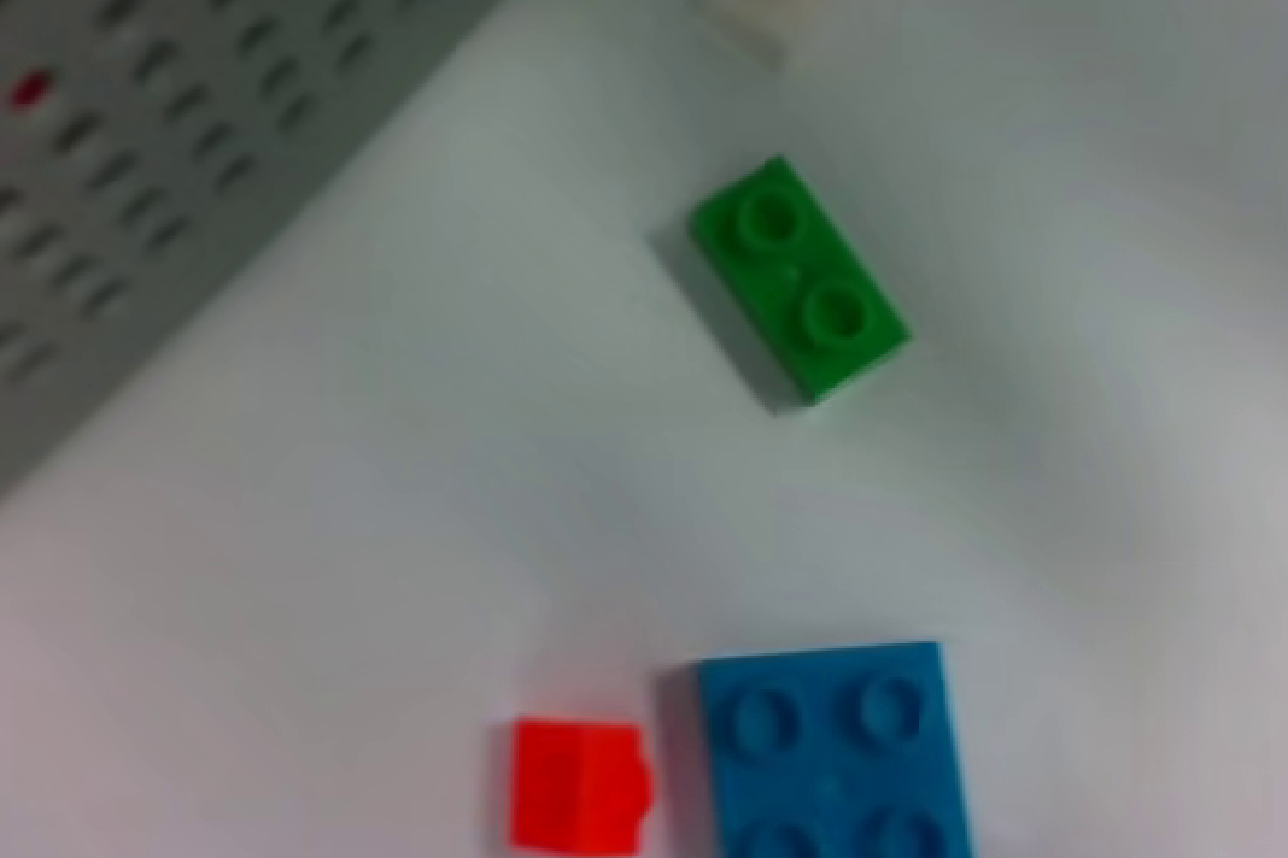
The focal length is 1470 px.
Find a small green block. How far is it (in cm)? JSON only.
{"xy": [768, 237], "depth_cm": 20.0}
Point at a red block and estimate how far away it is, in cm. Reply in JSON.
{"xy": [580, 772], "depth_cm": 17.7}
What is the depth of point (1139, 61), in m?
0.215
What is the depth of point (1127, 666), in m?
0.196
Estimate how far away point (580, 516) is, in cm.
19.9
